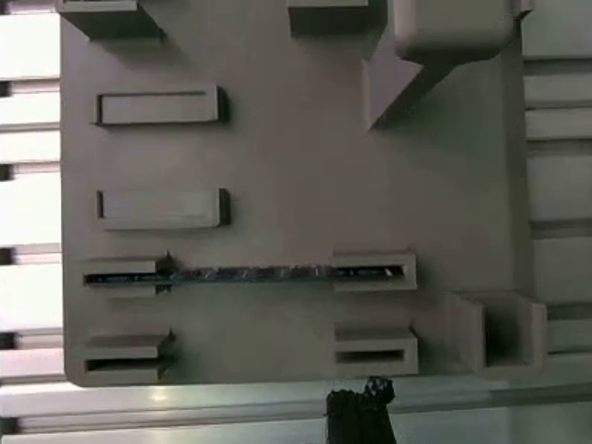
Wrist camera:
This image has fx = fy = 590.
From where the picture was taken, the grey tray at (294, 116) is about 27.1 cm away.
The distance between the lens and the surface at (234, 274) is 26.0 cm.
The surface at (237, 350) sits 27.6 cm from the camera.
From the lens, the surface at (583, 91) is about 27.7 cm away.
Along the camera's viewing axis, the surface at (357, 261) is 25.0 cm out.
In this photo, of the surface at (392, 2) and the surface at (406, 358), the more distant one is the surface at (406, 358).
